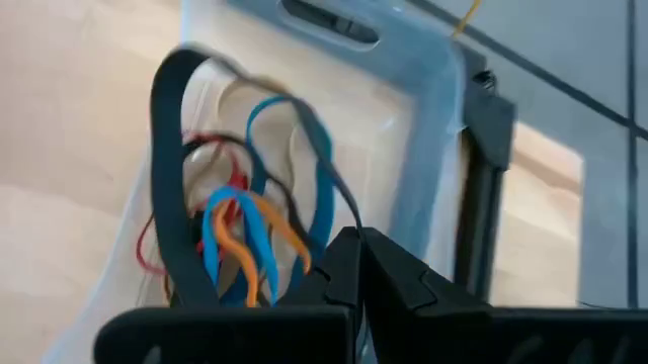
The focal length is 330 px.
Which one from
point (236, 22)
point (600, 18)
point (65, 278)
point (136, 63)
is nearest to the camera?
point (65, 278)

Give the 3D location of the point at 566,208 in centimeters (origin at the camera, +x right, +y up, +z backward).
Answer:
(21.4, -2.2, -28.8)

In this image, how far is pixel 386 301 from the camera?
2.89 inches

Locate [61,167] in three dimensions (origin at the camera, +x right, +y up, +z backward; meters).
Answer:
(-0.140, 0.009, -0.171)

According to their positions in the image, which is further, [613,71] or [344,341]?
[613,71]

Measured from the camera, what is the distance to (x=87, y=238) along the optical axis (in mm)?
169

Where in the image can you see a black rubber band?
[168, 173]

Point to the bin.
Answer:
[237,237]

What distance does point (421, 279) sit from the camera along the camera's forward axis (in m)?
0.069

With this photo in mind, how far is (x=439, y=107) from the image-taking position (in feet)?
0.809

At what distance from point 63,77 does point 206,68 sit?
7.7 centimetres

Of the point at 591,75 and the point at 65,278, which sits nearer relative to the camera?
the point at 65,278

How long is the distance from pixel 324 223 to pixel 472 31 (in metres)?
1.672

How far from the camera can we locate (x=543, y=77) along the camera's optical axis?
1.630 meters

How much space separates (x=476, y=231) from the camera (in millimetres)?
233

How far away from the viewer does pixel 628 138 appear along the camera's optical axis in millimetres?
1743

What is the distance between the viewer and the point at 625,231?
157.1cm

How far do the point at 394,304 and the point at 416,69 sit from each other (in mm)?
214

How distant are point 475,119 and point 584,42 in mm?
2160
